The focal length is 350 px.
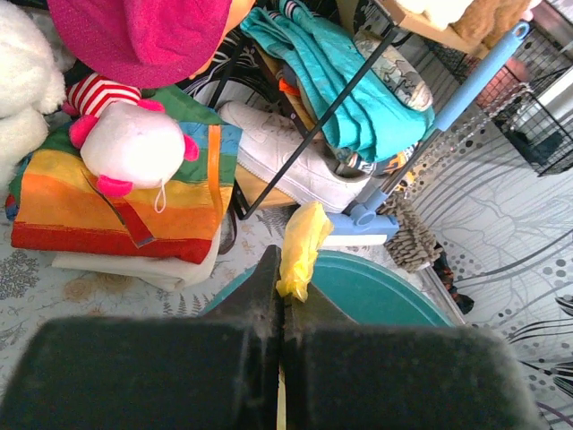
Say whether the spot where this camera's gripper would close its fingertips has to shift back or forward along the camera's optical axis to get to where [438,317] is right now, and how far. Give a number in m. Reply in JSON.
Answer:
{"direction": "forward", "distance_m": 0.121}

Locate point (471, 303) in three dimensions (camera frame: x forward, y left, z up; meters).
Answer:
(0.790, -0.424, -0.190)

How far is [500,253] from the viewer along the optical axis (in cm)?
74.1

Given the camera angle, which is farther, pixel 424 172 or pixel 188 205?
pixel 424 172

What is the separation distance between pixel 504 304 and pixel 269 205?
1.846ft

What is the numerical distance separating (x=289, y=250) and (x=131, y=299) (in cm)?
37.1

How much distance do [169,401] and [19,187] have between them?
1.498 feet

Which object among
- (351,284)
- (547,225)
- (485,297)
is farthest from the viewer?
(485,297)

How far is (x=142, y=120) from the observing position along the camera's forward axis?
16.92 inches

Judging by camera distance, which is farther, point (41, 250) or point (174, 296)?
point (174, 296)

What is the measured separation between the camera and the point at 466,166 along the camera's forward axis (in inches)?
30.60

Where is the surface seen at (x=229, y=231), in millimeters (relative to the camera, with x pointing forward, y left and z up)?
(556, 90, -18)

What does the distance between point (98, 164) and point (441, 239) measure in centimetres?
74.5

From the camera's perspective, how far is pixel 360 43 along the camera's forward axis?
20.69 inches

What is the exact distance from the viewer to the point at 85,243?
38.7cm

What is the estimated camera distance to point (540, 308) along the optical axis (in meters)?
0.692

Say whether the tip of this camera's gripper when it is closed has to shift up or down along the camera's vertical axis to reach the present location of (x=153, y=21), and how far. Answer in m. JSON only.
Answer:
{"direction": "up", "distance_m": 0.202}

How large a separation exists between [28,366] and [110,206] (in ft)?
1.408

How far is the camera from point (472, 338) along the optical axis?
1.32 inches

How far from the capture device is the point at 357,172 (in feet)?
1.954

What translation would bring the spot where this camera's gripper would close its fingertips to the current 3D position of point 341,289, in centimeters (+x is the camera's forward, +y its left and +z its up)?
(11.9, -4.4, -3.8)

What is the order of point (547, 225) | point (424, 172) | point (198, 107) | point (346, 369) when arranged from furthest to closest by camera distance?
point (424, 172) > point (547, 225) > point (198, 107) > point (346, 369)

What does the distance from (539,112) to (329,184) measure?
0.338m

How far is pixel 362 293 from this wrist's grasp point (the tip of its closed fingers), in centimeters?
14.4

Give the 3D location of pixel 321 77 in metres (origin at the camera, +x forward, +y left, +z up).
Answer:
(0.444, -0.046, 0.183)

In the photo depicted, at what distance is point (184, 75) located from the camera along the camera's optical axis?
0.453 metres
